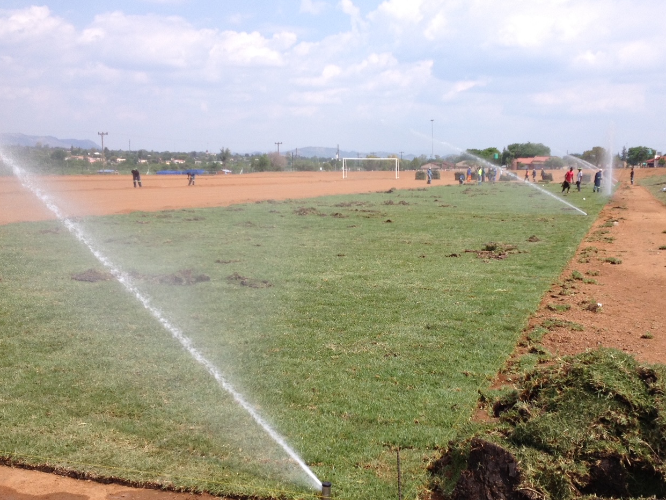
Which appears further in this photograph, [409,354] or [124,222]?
[124,222]

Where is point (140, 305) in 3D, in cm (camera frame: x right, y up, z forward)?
(-341, -98, 1127)

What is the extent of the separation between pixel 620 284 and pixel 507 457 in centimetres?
1006

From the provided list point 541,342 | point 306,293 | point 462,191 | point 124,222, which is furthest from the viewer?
point 462,191

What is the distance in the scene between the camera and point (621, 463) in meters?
4.78

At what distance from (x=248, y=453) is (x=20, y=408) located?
9.04 ft

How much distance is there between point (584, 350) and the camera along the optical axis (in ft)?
28.4

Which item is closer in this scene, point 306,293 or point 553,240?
point 306,293

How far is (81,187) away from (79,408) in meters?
48.3

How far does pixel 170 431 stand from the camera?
20.9ft

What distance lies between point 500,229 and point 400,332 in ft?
49.3

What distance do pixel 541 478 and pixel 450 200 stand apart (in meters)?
36.0

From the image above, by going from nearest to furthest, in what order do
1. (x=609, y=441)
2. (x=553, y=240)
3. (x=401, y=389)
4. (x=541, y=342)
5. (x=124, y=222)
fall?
1. (x=609, y=441)
2. (x=401, y=389)
3. (x=541, y=342)
4. (x=553, y=240)
5. (x=124, y=222)

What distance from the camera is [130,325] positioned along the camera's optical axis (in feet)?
33.0

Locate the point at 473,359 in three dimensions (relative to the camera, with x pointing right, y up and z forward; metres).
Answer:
(1.90, -1.47, 8.27)

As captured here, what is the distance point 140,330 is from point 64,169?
36.1m

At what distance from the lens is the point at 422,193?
158ft

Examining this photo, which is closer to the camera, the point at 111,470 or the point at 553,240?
the point at 111,470

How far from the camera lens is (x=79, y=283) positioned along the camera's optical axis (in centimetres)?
1304

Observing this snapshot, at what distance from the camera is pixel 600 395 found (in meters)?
5.24

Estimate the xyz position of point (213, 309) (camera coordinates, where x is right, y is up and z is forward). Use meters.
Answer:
(-2.07, -1.03, 10.98)

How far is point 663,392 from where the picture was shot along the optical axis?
5182 mm

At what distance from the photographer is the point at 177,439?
20.4ft
